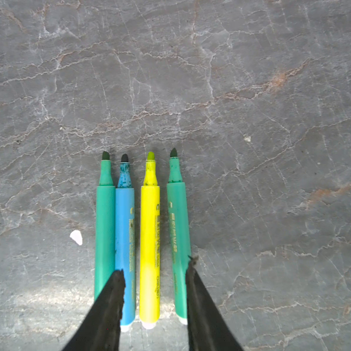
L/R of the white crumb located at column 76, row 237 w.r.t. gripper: Left.
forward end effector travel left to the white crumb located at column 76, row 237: 2 inches.
